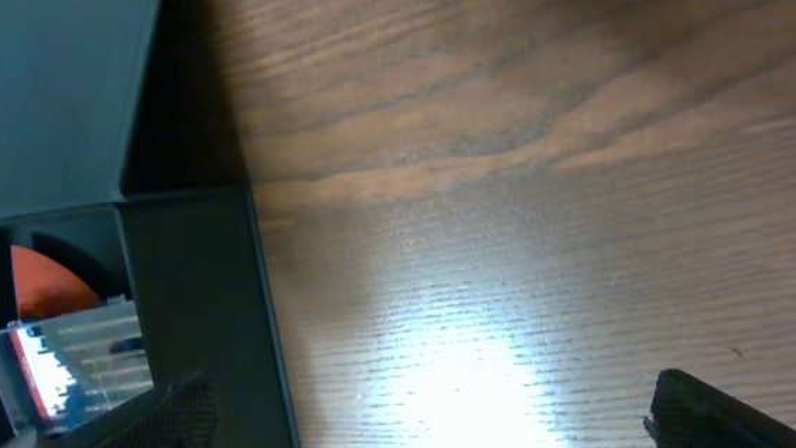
By how much, and which way, is the lid off to the side of the gripper?
1. left 18 centimetres
2. right 18 centimetres
=> 1. left 18 centimetres
vertical offset of the lid from the tool axis in the end effector's frame?
1. up 7 centimetres
2. down 7 centimetres
=> 1. up 7 centimetres
how much further does the gripper need to advance to be level with the lid
1. 5 centimetres
2. 10 centimetres
3. 17 centimetres
=> 3. 17 centimetres
